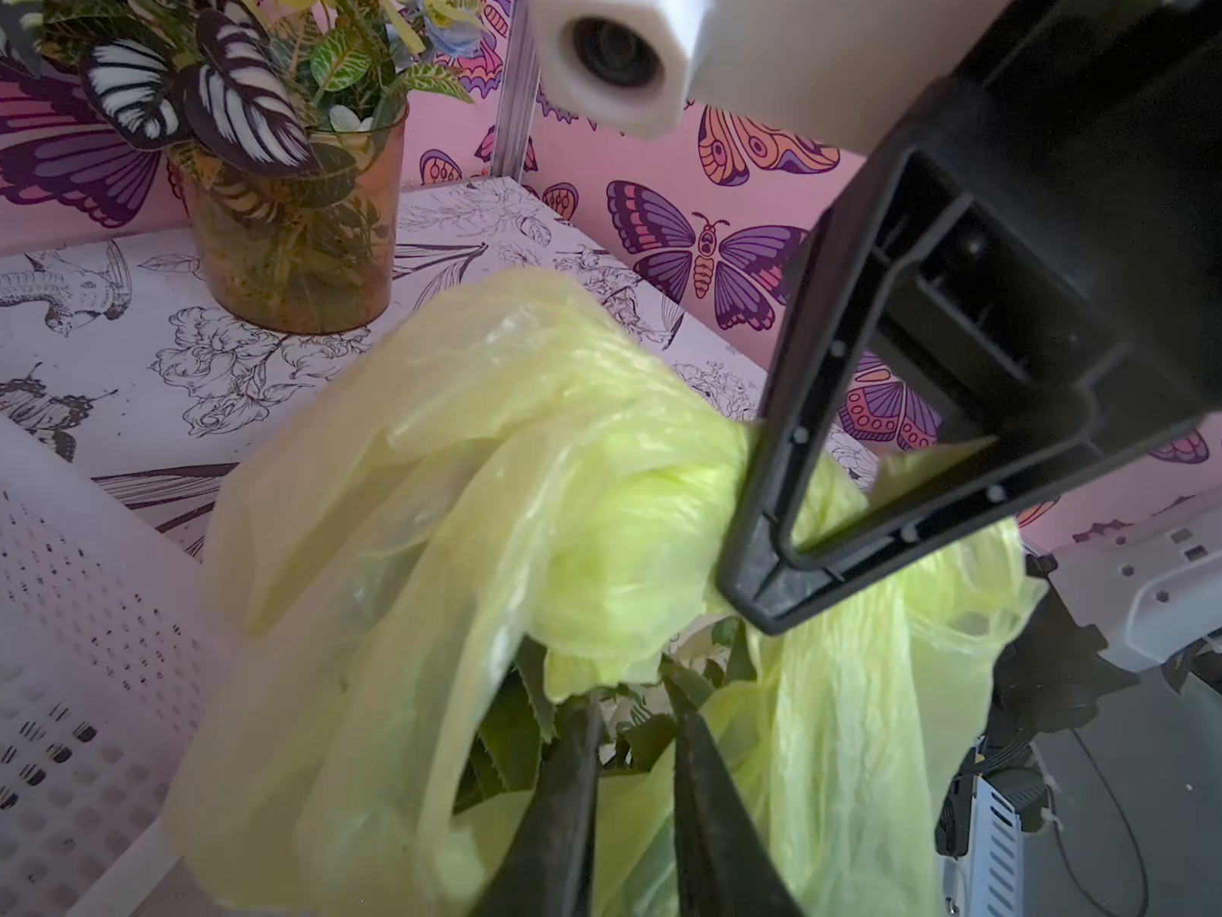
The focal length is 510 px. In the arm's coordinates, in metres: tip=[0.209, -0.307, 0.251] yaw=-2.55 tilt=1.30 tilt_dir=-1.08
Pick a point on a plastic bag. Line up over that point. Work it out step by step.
Plastic bag: at (499, 488)
Where the gripper would land: below the image
Error right in the image ≈ -0.035 m
Error up in the image ≈ 0.023 m
Image right, in the arm's axes = (cos(yaw), sin(yaw)) = (cos(-2.55), sin(-2.55)) = (-0.830, -0.558)
Image up, in the arm's axes = (-sin(yaw), cos(yaw)) = (0.558, -0.830)
Move = error right × image right + error up × image up = -0.035 × (-0.830, -0.558) + 0.023 × (0.558, -0.830) = (0.042, 0.000) m
Target = tip + move = (0.209, -0.307) + (0.042, 0.000) = (0.251, -0.307) m
Distance to move = √(0.042² + 0.000²) = 0.042 m
Already lined up (within 0.02 m)? 0.042 ≥ 0.02, so no
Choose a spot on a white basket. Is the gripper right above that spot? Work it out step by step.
White basket: at (81, 657)
Where the gripper would land: below the image
Error right in the image ≈ -0.206 m
Error up in the image ≈ 0.081 m
Image right, in the arm's axes = (cos(yaw), sin(yaw)) = (cos(-2.55), sin(-2.55)) = (-0.830, -0.558)
Image up, in the arm's axes = (-sin(yaw), cos(yaw)) = (0.558, -0.830)
Move = error right × image right + error up × image up = -0.206 × (-0.830, -0.558) + 0.081 × (0.558, -0.830) = (0.216, 0.048) m
Target = tip + move = (0.209, -0.307) + (0.216, 0.048) = (0.425, -0.259) m
Distance to move = √(0.216² + 0.048²) = 0.221 m
Lined up (within 0.02 m)? 0.221 ≥ 0.02, so no
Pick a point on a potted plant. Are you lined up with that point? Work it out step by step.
Potted plant: at (269, 103)
Where the gripper would land: below the image
Error right in the image ≈ -0.178 m
Error up in the image ≈ 0.247 m
Image right, in the arm's axes = (cos(yaw), sin(yaw)) = (cos(-2.55), sin(-2.55)) = (-0.830, -0.558)
Image up, in the arm's axes = (-sin(yaw), cos(yaw)) = (0.558, -0.830)
Move = error right × image right + error up × image up = -0.178 × (-0.830, -0.558) + 0.247 × (0.558, -0.830) = (0.286, -0.106) m
Target = tip + move = (0.209, -0.307) + (0.286, -0.106) = (0.495, -0.413) m
Distance to move = √(0.286² + (-0.106)²) = 0.305 m
Lined up (within 0.02 m)? 0.305 ≥ 0.02, so no
